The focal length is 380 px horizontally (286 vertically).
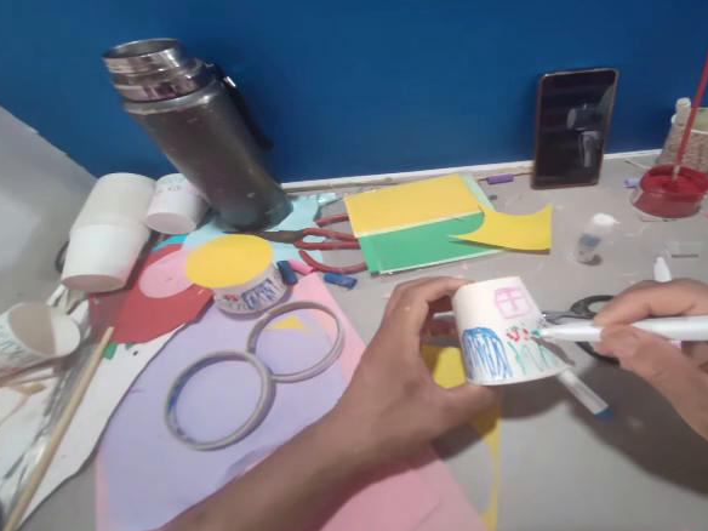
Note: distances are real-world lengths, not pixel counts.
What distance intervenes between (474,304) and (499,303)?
16 mm

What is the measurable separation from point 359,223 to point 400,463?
0.907ft

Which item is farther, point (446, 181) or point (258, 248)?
point (446, 181)

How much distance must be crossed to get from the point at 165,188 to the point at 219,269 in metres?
0.204

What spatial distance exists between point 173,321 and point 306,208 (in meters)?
0.206

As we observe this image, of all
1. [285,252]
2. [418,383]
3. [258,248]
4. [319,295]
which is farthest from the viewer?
[285,252]

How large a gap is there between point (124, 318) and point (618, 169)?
58.7cm

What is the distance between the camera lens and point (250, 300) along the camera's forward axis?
0.369 metres

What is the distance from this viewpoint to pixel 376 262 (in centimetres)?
38.5

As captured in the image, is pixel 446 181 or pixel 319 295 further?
pixel 446 181

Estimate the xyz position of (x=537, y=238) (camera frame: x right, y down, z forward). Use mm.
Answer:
(191, -37, 376)

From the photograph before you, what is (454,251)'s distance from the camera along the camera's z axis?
0.379 meters

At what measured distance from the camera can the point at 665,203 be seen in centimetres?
35.3

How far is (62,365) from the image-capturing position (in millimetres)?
398

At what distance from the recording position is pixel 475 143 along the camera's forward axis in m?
0.467

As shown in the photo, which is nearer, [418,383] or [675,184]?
[418,383]

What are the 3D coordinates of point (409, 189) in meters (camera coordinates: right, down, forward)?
(0.067, -0.122, 0.445)

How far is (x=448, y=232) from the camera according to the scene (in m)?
0.392

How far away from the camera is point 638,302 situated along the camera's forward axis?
0.167 meters

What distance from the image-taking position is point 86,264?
0.422 metres

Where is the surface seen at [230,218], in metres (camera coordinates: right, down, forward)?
(-0.139, -0.075, 0.453)

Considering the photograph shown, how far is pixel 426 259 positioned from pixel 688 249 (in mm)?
248

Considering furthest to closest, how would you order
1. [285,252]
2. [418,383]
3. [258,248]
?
[285,252] > [258,248] > [418,383]
